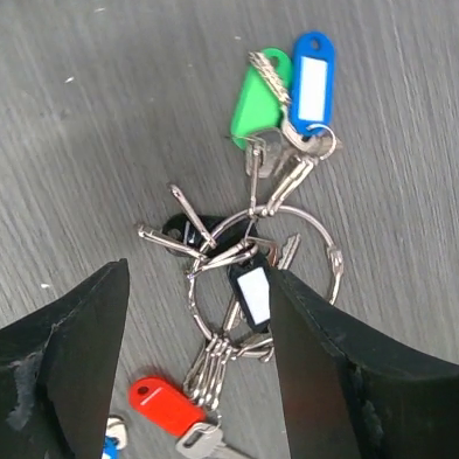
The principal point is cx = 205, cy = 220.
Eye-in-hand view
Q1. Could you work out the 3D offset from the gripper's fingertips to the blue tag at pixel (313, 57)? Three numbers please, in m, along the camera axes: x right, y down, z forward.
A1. (0.054, -0.095, 0.066)

